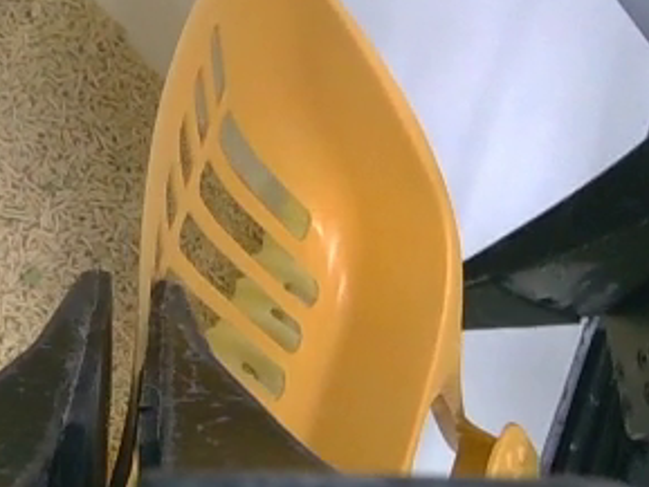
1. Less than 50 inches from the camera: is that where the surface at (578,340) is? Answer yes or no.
yes
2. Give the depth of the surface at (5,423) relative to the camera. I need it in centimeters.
8.5
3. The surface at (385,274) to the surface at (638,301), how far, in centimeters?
8.4
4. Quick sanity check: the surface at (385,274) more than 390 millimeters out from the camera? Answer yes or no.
no
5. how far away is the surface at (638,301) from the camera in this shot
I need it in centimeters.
24.6
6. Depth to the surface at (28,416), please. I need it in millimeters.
87
